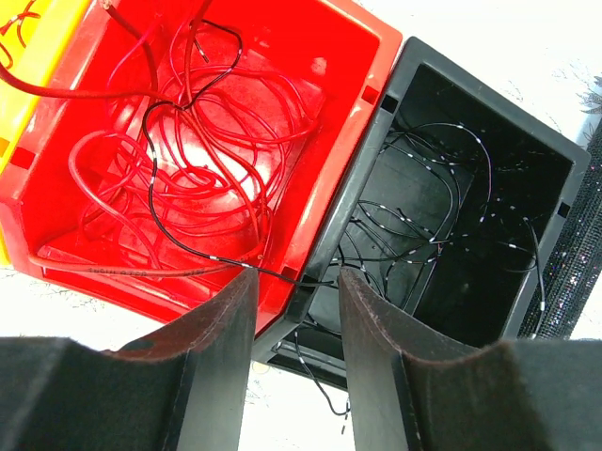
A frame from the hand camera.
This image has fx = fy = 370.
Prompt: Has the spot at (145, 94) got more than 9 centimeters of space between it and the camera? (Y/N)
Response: Y

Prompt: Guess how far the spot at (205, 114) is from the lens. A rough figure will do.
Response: 22 centimeters

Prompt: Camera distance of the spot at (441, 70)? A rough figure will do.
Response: 17 centimeters

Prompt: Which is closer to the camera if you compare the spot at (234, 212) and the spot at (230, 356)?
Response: The spot at (230, 356)

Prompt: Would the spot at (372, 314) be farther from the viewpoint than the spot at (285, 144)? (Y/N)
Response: N

